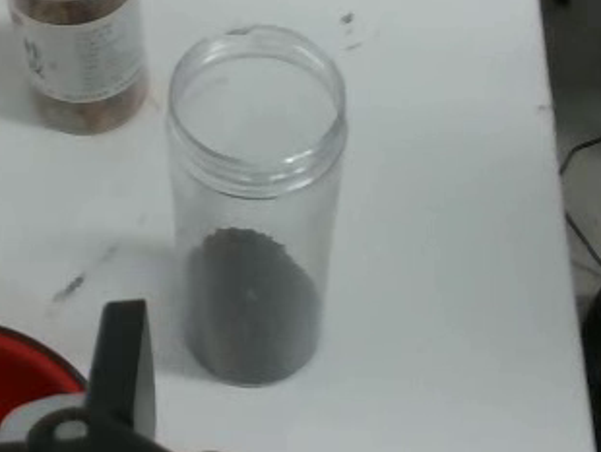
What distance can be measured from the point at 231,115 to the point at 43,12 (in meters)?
0.17

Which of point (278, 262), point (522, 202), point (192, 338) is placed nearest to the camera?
point (278, 262)

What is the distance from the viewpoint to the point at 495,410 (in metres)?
0.53

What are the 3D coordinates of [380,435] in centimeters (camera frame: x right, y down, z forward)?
(3.5, 9.2, 52.2)

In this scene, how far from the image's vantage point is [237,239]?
42.0 centimetres

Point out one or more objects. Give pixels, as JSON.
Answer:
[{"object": "clear jar", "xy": [254, 202]}]

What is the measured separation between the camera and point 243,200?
39.8cm

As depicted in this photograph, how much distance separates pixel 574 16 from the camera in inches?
54.33

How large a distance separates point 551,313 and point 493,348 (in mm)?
34

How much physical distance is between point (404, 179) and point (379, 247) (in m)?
0.04

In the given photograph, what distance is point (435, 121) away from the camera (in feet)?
2.01

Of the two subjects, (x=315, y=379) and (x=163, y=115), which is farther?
(x=163, y=115)

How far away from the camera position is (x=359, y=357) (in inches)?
21.28

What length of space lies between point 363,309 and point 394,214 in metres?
0.06

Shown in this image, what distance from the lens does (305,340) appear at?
0.51 meters

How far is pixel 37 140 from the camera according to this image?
594 millimetres

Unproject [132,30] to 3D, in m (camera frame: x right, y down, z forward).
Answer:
(-0.080, -0.094, 0.554)

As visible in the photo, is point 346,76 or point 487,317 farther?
point 346,76
